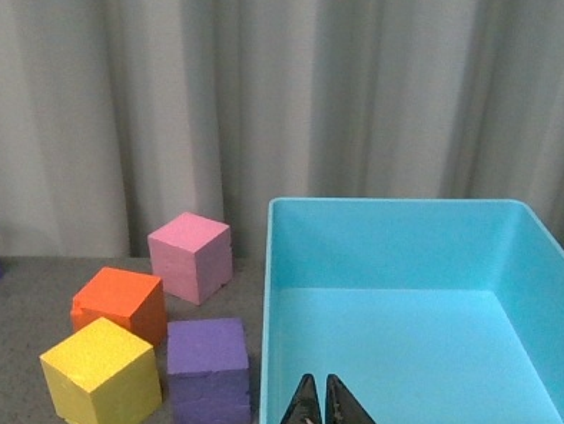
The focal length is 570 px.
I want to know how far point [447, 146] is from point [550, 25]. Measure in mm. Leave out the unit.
145
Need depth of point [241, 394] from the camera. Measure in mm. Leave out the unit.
402
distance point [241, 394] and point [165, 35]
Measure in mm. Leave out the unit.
334
